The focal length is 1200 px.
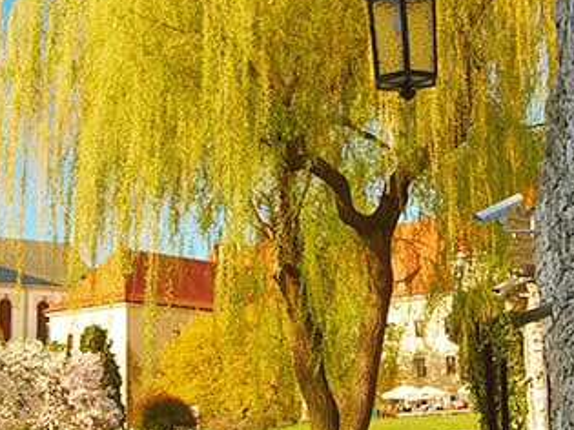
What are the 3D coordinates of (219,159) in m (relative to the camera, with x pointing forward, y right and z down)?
(11.53, -0.65, -0.54)

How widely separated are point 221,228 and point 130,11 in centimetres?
244

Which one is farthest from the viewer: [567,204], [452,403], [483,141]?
[452,403]

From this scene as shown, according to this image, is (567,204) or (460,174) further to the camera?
(460,174)

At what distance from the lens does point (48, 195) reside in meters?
12.7

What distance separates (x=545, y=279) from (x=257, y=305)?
262 inches

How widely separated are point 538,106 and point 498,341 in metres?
4.00

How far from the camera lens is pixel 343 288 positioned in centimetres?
1389

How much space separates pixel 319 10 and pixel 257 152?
158 centimetres

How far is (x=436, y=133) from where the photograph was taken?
11.5 m

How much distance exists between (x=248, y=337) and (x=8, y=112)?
3739mm

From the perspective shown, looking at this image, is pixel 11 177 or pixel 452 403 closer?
pixel 11 177

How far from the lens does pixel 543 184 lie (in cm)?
741

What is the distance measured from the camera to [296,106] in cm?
1230

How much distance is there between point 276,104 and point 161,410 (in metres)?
38.9

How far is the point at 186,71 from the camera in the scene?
12.0 meters

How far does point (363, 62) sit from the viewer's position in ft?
41.0

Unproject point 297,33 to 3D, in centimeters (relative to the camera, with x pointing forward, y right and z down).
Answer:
(1217, 11, -184)

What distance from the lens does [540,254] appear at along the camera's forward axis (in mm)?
8046

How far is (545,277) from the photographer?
7.53m

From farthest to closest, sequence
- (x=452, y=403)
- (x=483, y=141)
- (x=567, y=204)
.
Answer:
(x=452, y=403) → (x=483, y=141) → (x=567, y=204)

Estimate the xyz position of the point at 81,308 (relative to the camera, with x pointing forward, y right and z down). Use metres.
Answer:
(72.06, -12.39, 5.63)
